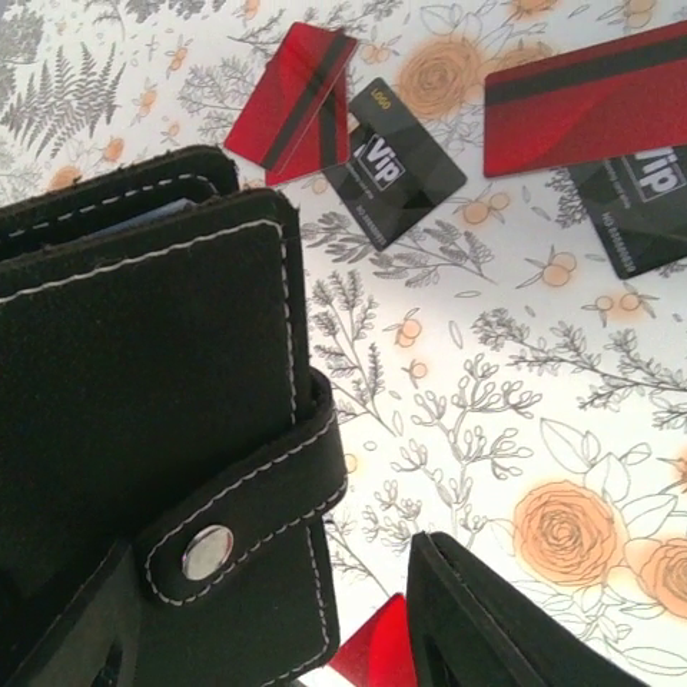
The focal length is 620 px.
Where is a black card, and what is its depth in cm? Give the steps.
Location: (398, 178)
Opposite edges: (341, 197), (425, 127)
Size in the image = √((425 - 341)² + (197 - 127)²) = 109 px
Physical size ≈ 5.3 cm
Distance = focal length · physical size / size in the image = 620 · 5.3 / 109 = 30.1 cm
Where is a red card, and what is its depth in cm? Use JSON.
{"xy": [608, 100], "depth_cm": 25.7}
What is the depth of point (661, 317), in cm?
23.1
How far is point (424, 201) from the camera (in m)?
0.297
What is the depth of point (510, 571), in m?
0.243
